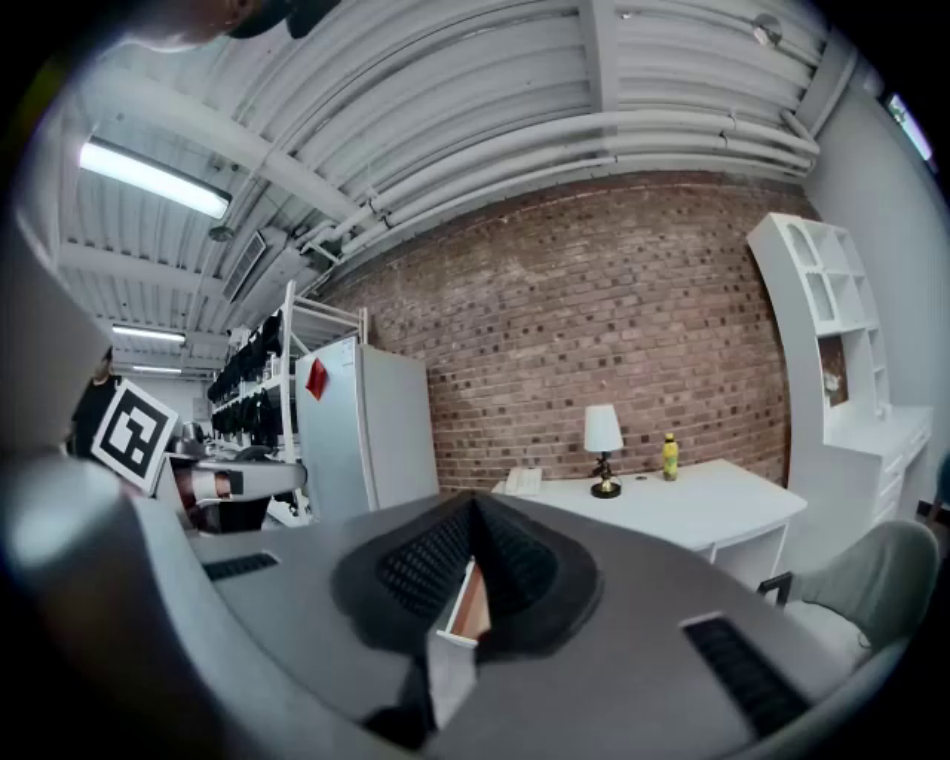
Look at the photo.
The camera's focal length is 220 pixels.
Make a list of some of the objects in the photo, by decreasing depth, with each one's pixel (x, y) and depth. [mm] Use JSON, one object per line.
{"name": "white metal shelf rack", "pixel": [308, 325], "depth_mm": 1328}
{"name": "white telephone", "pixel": [524, 481], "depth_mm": 1034}
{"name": "white refrigerator", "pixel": [367, 444], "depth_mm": 836}
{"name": "white table lamp", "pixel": [603, 435], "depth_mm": 806}
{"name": "yellow bottle", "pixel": [670, 450], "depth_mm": 775}

